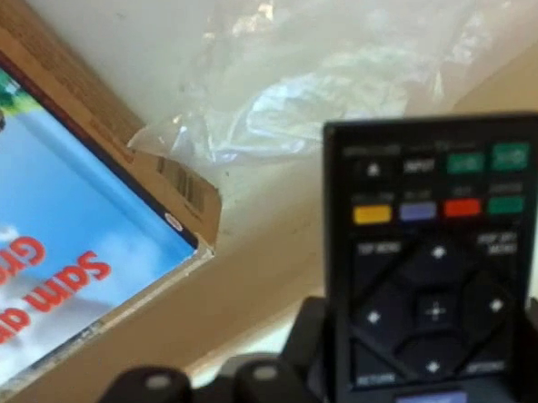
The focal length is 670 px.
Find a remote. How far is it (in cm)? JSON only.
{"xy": [430, 178], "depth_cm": 13.6}
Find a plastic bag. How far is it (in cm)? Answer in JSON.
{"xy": [362, 21], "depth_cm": 30.7}
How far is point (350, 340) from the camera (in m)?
0.145
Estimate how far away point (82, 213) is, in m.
0.285
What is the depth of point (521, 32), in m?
0.317
